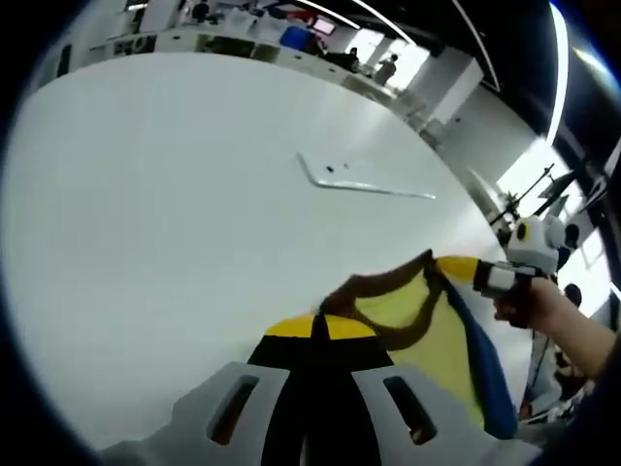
### does the surface at 376,295 sit closer to the lens than the flat white strip located at 360,183 does
Return a boolean.
true

### From the camera, how far is the surface at 492,246? Roughly is fine. Answer in a sentence.
I'd say 46 cm.

### Depth to the surface at 247,158, please. Roughly is fine. Tell me briefly.
19 cm or so.

### Give the depth of the surface at 307,213 relative to the camera. Roughly is fine. Answer in a sentence.
It's roughly 18 cm from the lens.

### Depth to the surface at 432,83, please. Roughly is fine. Answer in a sentence.
It's about 284 cm away.

### Which is closer to the camera if you compare the surface at 244,195 and the surface at 431,275? Tell me briefly.
The surface at 244,195, it seems.

### how far is it the flat white strip located at 360,183 to the surface at 244,195
Roughly is fine. Tell me briefly.
Somewhere around 15 cm.

